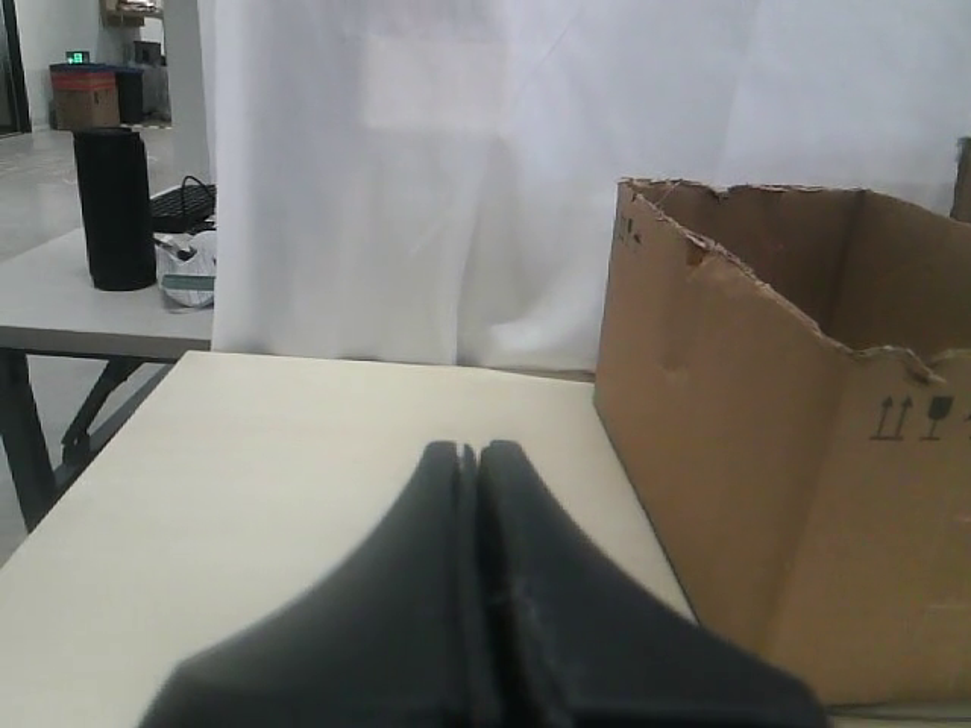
Would turning the camera to the left make the wide cardboard box seen at 783,370 drift toward the edge of the frame?
Answer:
yes
Would taping a card over the left half of the image leave the black cylinder seen at 113,167 mostly uncovered?
Answer:
no
